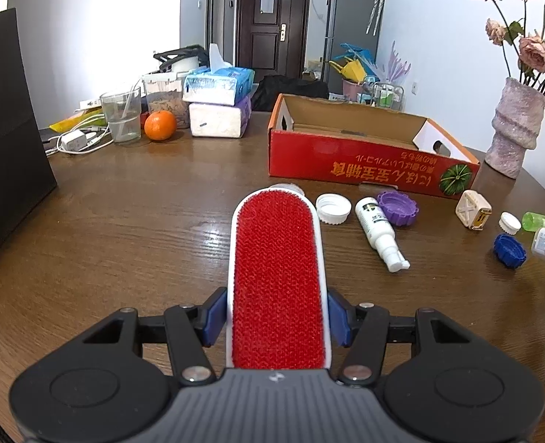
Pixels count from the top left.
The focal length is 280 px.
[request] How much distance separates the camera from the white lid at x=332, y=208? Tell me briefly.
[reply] 30.8 centimetres from the camera.
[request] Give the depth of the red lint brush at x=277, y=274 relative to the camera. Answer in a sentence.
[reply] It's roughly 13.1 centimetres from the lens.
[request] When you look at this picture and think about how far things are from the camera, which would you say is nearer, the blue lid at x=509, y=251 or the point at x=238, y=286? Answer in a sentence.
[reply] The closer one is the point at x=238, y=286.
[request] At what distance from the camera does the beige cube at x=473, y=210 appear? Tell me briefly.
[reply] Close to 30.1 centimetres.
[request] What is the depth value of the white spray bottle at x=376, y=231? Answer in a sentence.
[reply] I'd estimate 26.6 centimetres.
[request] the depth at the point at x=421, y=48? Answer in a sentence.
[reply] That's 140.6 centimetres.
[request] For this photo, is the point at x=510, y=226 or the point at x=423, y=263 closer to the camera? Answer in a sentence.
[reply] The point at x=423, y=263 is nearer the lens.
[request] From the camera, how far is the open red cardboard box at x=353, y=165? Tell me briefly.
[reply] Estimated at 35.7 centimetres.
